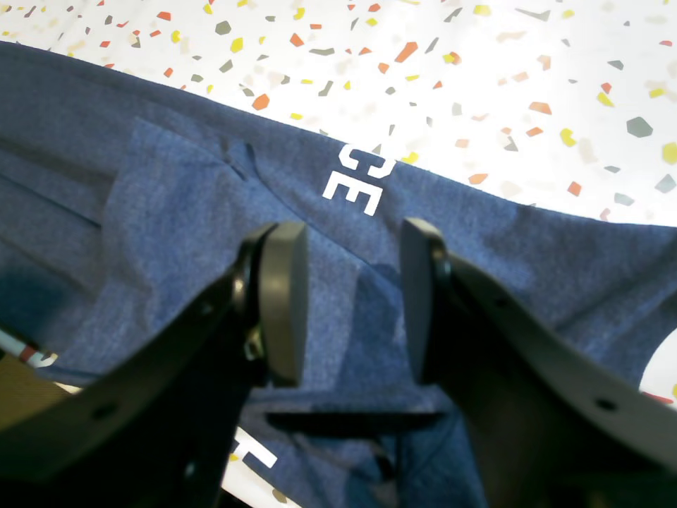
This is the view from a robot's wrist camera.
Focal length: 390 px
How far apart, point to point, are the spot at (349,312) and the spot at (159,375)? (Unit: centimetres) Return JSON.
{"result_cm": 16.4}

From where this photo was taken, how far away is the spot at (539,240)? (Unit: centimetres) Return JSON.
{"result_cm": 23.0}

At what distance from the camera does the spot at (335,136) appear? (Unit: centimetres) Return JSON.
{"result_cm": 27.5}

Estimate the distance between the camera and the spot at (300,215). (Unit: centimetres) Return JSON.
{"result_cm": 25.7}

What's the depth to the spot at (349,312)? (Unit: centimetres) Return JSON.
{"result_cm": 22.3}

